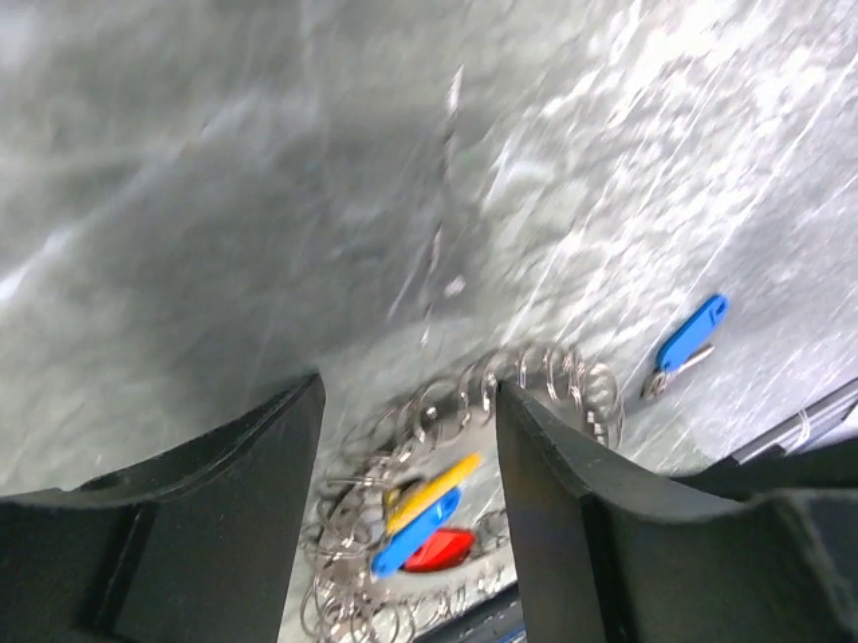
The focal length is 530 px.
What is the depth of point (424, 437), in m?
0.19
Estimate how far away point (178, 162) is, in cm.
10.0
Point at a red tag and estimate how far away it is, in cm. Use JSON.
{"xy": [445, 549], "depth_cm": 25.6}
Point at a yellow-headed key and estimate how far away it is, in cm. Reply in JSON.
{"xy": [418, 501], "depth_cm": 20.9}
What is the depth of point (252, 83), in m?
0.10
